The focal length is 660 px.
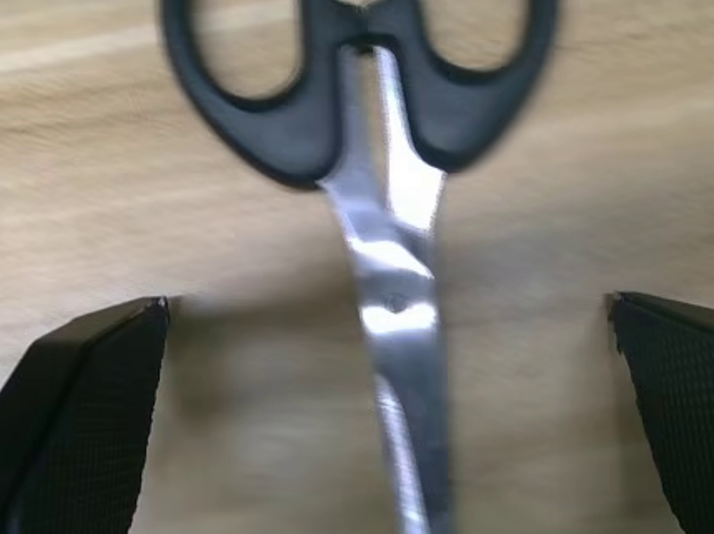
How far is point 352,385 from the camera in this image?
0.107 m

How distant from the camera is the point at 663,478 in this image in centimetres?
8.8

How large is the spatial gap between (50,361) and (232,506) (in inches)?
1.78

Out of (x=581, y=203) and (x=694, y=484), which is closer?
(x=694, y=484)

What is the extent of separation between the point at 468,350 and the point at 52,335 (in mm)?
62

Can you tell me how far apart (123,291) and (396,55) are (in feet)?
0.200

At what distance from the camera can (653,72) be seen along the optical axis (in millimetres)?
111

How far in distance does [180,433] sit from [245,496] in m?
0.015

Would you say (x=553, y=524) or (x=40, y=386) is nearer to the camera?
(x=40, y=386)

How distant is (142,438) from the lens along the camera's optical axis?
0.289 feet

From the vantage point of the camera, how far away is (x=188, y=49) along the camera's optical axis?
10.9cm

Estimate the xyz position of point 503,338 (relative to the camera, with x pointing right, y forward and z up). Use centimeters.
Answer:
(2.4, 10.7, -1.2)

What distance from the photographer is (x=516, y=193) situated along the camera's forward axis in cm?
11.0

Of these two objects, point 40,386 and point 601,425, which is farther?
point 601,425

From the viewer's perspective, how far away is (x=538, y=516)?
10.4cm

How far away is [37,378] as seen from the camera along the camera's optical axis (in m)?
0.070

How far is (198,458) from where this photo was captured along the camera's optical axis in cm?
10.6

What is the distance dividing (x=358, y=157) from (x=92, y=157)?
0.153 ft

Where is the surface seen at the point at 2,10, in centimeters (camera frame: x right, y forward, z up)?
(-6.5, 11.6, 4.7)

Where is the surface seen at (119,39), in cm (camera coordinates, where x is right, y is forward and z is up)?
(-4.2, 11.4, 4.1)

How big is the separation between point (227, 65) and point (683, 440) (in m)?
0.091
